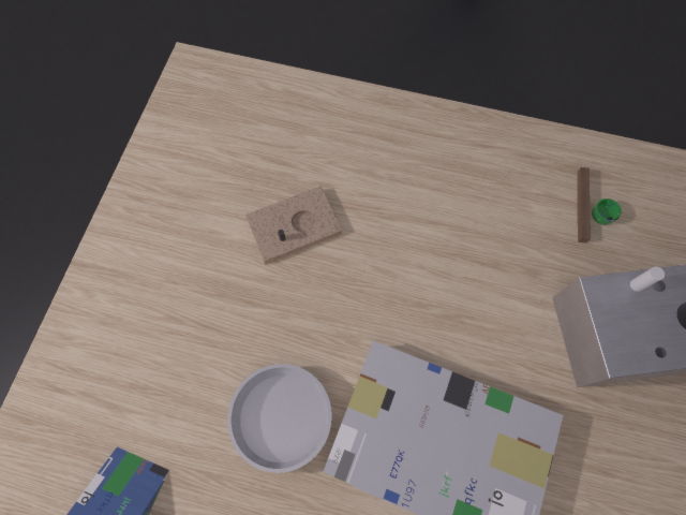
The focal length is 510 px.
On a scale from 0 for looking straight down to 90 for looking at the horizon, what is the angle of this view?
21 degrees
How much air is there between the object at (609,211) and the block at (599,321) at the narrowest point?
8 cm
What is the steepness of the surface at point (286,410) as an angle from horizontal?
0 degrees
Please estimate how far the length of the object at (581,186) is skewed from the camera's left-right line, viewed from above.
81 degrees
